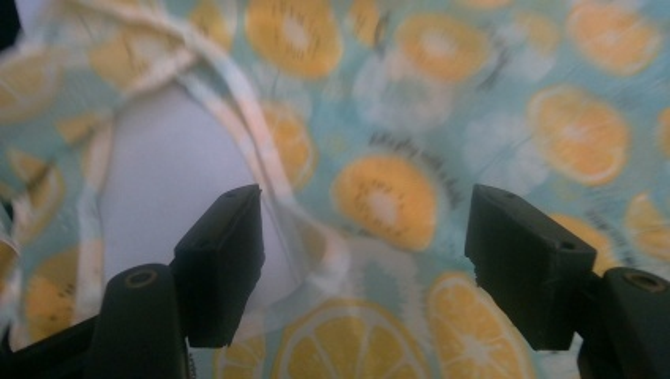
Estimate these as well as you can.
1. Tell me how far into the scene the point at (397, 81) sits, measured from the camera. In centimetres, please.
17.0 cm
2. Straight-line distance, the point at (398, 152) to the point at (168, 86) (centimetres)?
11.4 cm
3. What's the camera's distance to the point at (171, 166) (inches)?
6.0 in
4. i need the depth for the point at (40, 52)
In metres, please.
0.158 m
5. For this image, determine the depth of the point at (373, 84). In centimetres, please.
17.0 cm
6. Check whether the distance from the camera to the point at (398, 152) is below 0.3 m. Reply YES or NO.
YES
